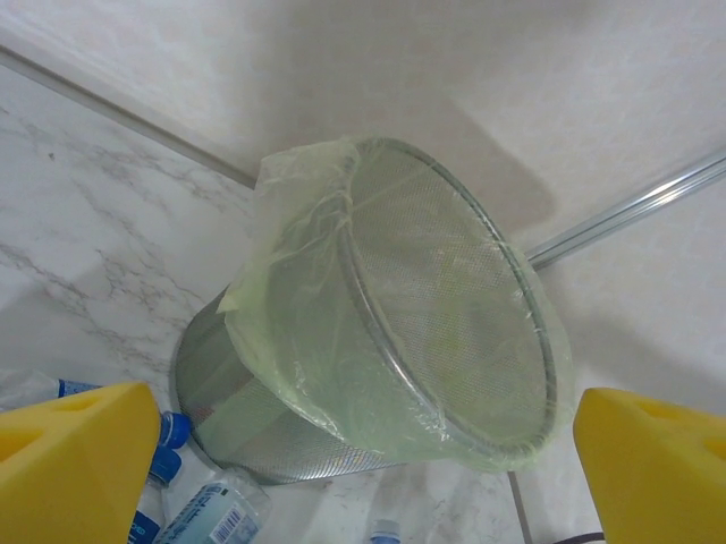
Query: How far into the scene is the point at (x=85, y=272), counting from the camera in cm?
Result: 42.5 centimetres.
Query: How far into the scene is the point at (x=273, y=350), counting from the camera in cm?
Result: 29.3 centimetres.
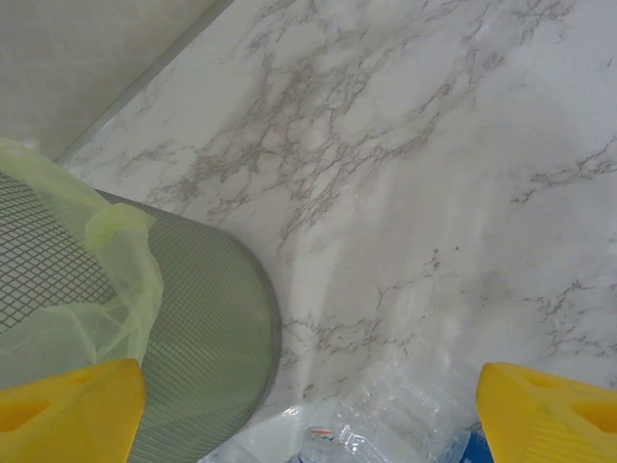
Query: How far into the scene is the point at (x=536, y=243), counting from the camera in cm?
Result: 26.3 centimetres.
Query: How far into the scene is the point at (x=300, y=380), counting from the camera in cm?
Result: 32.4 centimetres.
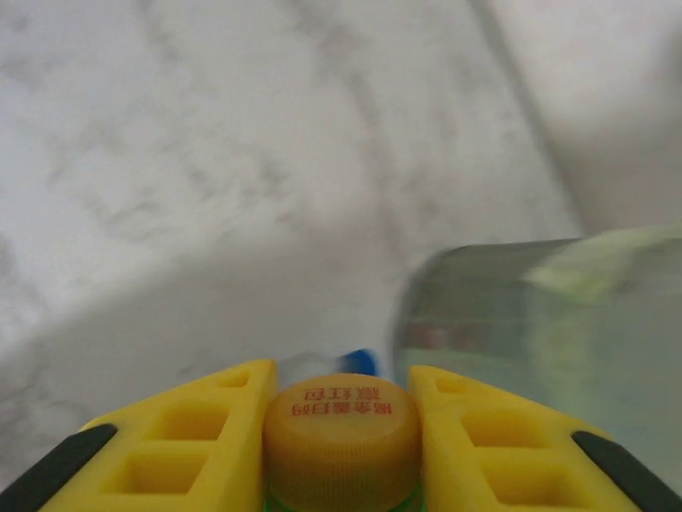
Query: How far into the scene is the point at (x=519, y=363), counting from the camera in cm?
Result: 29.1 centimetres.
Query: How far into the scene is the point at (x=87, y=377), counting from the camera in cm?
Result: 26.6 centimetres.
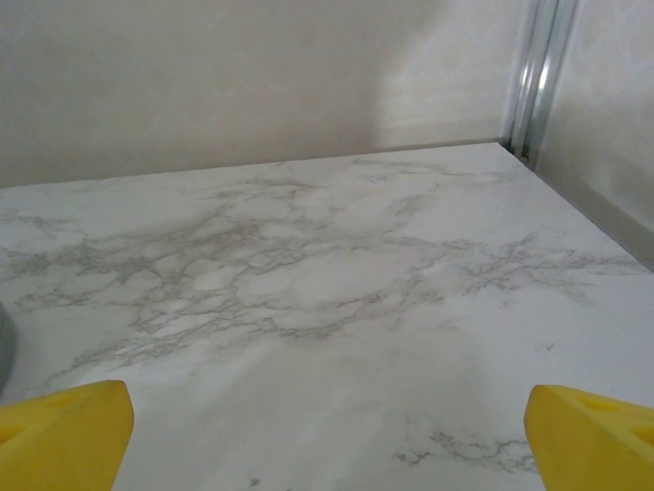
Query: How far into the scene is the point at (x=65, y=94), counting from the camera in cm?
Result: 42.4 centimetres.
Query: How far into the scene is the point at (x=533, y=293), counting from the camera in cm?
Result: 26.3 centimetres.
